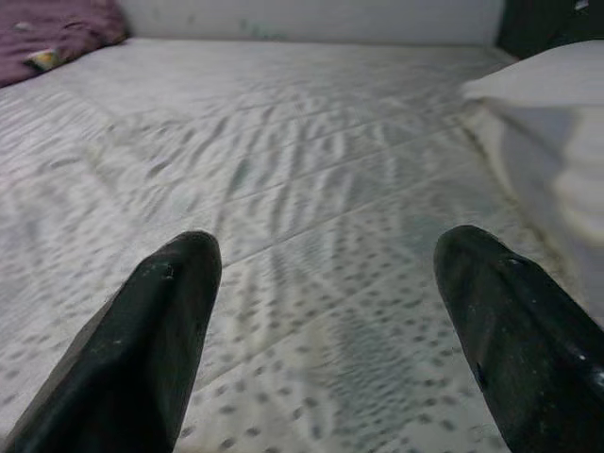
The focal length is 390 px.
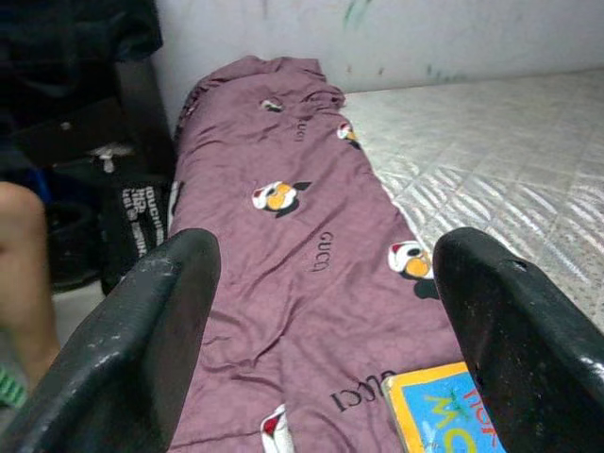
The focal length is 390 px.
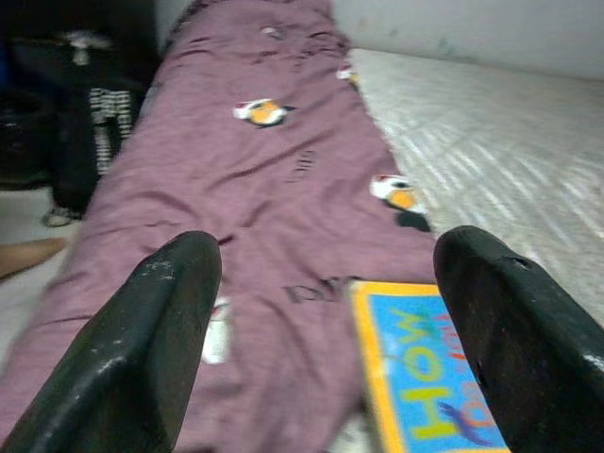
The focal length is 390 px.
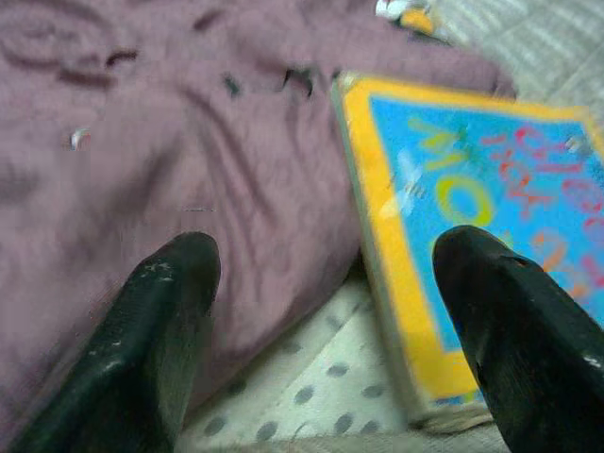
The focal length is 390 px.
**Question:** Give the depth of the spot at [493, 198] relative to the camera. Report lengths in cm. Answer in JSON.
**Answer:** {"estimate_cm": 19}

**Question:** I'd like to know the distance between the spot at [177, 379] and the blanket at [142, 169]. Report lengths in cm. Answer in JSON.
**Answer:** {"estimate_cm": 6}

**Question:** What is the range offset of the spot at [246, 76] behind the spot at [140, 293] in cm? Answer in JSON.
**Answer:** {"estimate_cm": 13}

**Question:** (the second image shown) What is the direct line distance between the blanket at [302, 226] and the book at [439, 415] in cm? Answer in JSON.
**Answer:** {"estimate_cm": 39}

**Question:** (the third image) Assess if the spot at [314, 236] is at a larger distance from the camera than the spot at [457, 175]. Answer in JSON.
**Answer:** {"estimate": false}

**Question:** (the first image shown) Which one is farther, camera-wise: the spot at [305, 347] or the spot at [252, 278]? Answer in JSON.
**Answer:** {"estimate": "spot at [252, 278]"}

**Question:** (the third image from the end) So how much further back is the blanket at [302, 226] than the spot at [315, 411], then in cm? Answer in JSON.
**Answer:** {"estimate_cm": 32}

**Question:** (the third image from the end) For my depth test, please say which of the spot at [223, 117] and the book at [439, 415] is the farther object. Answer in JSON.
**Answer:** {"estimate": "spot at [223, 117]"}

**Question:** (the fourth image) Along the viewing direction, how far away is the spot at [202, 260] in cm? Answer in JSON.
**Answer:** {"estimate_cm": 9}

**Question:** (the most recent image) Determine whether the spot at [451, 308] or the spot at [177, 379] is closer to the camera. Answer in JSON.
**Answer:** {"estimate": "spot at [177, 379]"}

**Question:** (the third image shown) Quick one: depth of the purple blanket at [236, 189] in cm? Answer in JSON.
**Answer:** {"estimate_cm": 53}

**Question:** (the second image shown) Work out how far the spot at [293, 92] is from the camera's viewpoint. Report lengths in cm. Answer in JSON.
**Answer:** {"estimate_cm": 119}

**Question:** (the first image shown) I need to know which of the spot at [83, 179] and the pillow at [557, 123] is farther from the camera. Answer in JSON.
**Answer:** {"estimate": "spot at [83, 179]"}

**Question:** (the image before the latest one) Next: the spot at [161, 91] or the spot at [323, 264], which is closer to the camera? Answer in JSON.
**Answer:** {"estimate": "spot at [323, 264]"}

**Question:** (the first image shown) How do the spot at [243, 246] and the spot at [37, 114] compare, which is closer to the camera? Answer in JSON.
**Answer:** {"estimate": "spot at [243, 246]"}

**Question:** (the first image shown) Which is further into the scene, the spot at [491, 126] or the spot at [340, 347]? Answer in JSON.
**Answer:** {"estimate": "spot at [491, 126]"}

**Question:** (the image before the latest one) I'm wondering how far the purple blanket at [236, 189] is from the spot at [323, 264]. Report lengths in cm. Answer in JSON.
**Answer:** {"estimate_cm": 21}

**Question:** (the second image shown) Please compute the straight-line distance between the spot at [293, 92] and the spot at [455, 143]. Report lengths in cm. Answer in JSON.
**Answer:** {"estimate_cm": 50}

